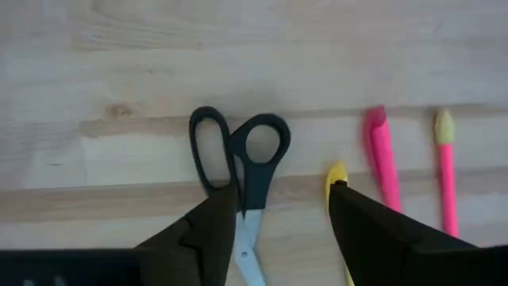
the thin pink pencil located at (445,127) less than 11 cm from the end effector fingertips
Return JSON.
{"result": false}
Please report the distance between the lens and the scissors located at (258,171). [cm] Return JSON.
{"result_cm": 18.1}
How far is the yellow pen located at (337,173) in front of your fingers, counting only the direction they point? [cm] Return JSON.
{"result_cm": 7.3}
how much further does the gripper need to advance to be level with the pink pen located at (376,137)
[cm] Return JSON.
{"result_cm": 7.7}
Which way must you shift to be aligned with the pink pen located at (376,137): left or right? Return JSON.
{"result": "right"}
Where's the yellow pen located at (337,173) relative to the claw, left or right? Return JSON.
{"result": "right"}
